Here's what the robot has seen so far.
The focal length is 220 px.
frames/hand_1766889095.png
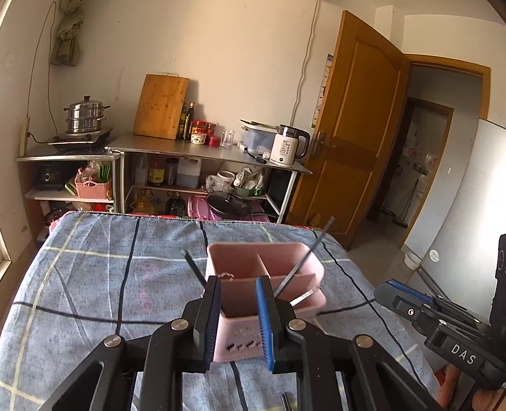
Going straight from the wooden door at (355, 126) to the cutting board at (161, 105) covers 1.4 meters.
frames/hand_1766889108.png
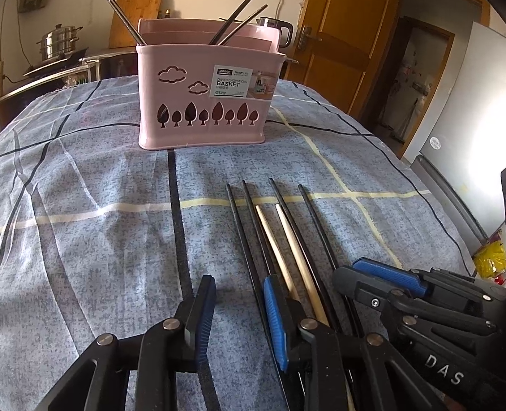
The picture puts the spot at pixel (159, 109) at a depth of 0.2 meters.
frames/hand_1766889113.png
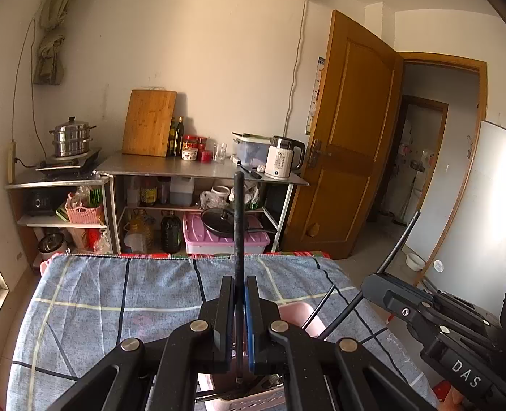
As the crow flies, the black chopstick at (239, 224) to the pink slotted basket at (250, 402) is 0.2 meters.
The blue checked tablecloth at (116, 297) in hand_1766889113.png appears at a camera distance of 0.4 meters.
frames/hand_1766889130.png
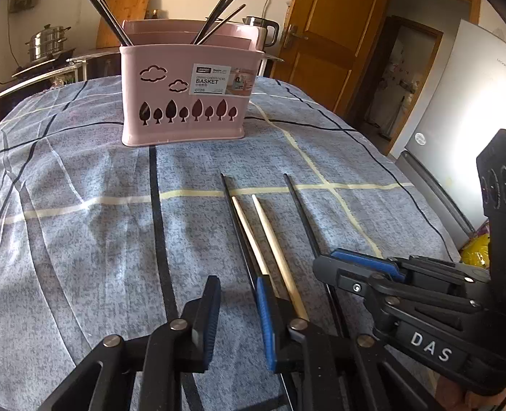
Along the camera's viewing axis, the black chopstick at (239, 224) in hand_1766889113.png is 0.1 meters out.
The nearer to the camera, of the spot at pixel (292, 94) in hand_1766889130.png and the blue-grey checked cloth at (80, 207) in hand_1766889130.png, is the blue-grey checked cloth at (80, 207) in hand_1766889130.png.
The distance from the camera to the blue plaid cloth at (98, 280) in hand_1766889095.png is 0.3 meters.
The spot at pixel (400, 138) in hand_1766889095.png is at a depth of 2.6 meters.
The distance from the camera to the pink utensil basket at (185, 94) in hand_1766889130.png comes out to 0.2 meters.
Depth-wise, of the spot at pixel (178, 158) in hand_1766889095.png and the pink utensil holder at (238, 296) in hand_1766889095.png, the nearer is the pink utensil holder at (238, 296) in hand_1766889095.png.
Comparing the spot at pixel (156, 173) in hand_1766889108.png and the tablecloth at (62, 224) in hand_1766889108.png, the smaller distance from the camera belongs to the tablecloth at (62, 224) in hand_1766889108.png.
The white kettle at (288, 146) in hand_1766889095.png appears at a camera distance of 1.3 meters.
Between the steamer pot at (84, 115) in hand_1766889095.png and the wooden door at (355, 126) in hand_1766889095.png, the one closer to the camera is the steamer pot.
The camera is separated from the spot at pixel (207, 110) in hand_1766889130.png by 0.2 meters.
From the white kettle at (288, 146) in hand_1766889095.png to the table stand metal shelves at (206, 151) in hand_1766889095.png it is 0.5 meters.
